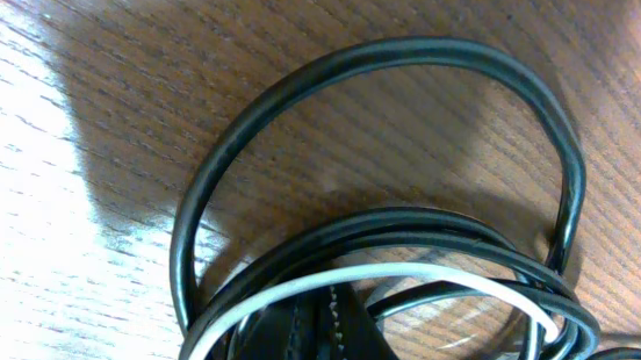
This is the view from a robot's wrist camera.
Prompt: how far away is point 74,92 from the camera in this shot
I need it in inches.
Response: 2.4 in

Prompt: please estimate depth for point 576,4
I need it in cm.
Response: 7.3 cm

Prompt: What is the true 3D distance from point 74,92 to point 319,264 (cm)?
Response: 5.7 cm

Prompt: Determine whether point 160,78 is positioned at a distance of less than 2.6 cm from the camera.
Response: no

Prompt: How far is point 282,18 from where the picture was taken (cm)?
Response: 6.2 cm

